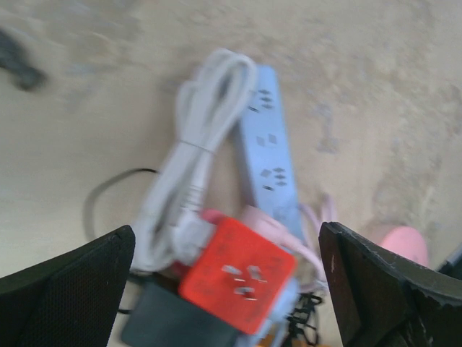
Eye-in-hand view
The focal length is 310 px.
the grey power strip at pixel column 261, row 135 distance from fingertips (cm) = 13.7
